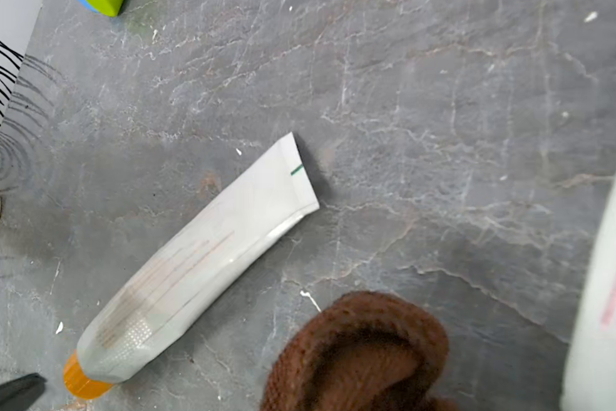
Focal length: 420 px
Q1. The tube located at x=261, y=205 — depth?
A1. roughly 187 millimeters

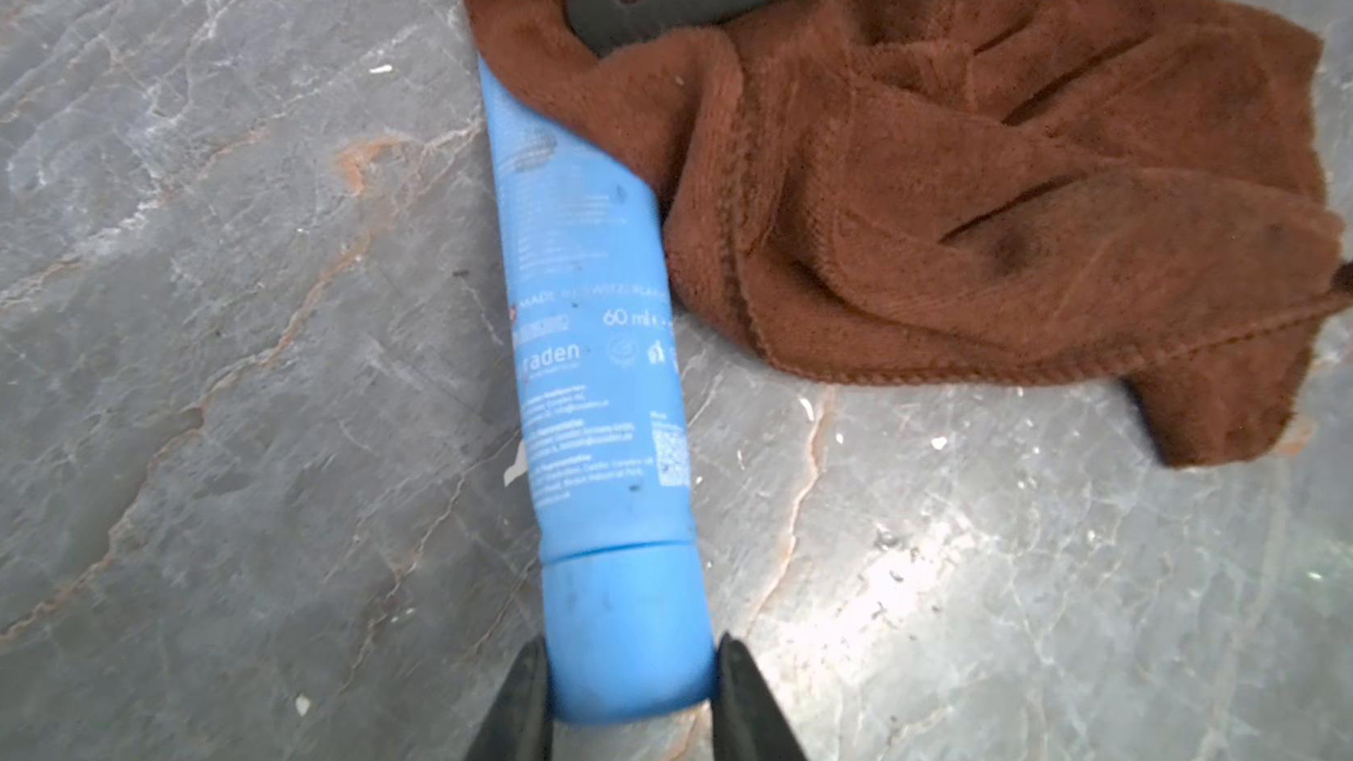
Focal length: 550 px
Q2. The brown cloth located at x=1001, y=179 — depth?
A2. roughly 143 millimeters

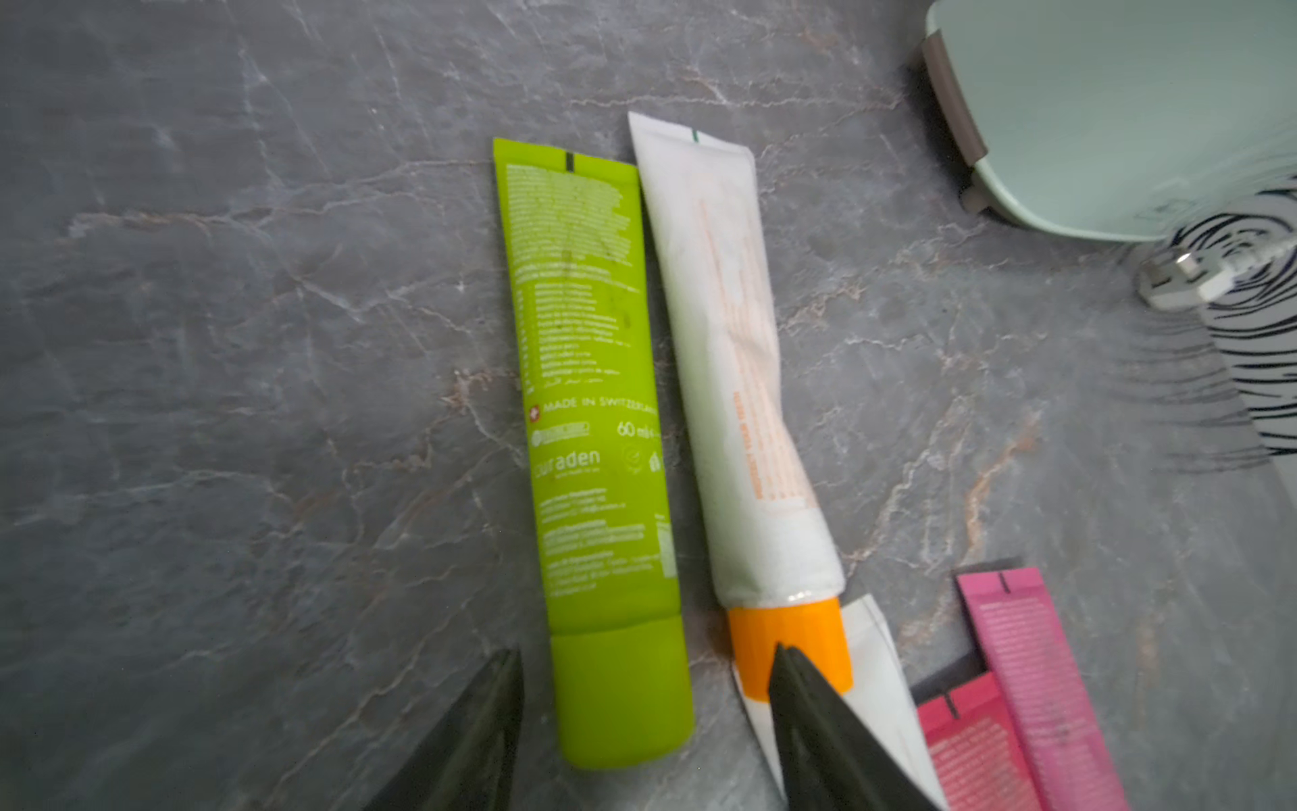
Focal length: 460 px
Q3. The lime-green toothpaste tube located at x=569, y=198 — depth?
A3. roughly 127 millimeters

